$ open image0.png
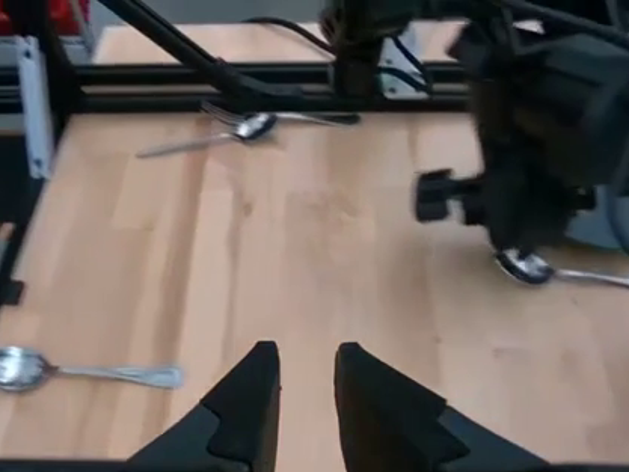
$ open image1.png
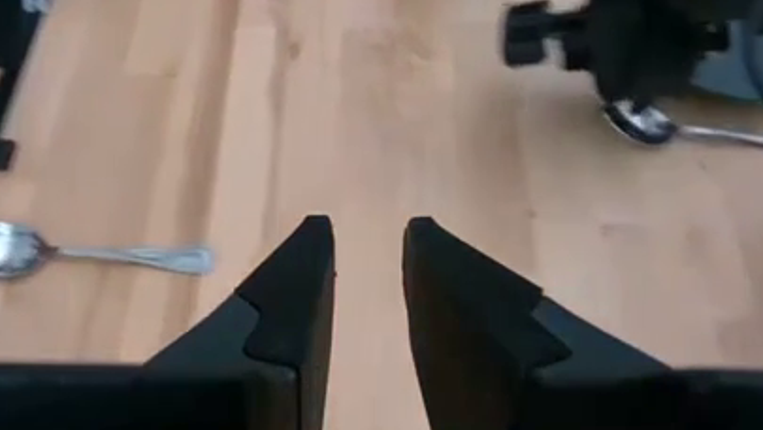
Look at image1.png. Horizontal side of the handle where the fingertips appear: right
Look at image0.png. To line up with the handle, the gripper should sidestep left.
